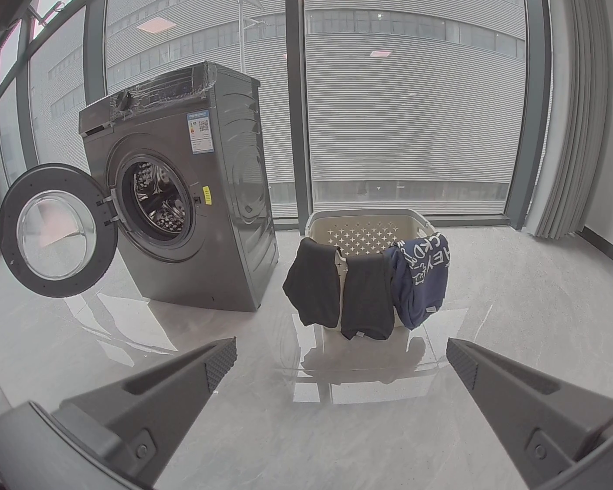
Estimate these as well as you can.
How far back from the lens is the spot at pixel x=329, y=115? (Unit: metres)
~1.141 m

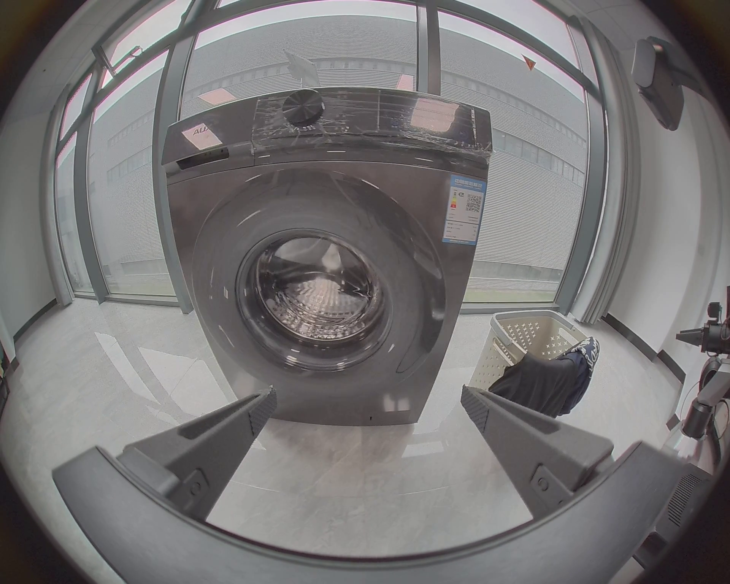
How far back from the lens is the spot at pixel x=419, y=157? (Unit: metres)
~0.251 m

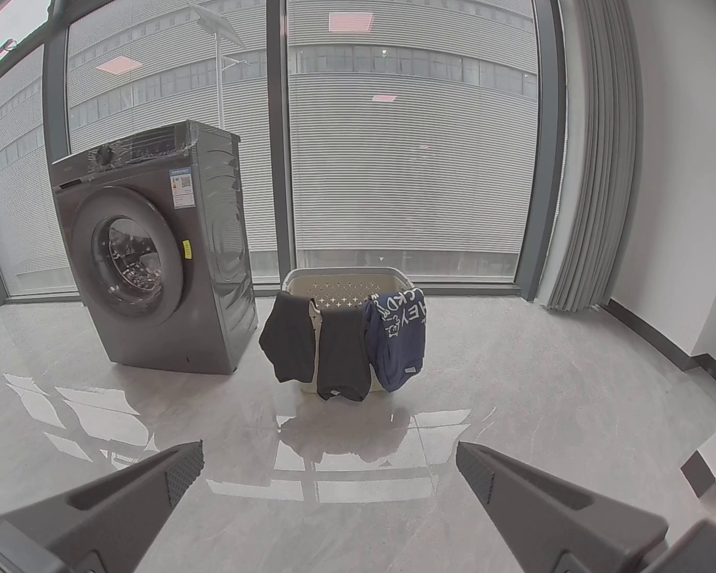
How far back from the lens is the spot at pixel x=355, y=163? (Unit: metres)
~1.379 m

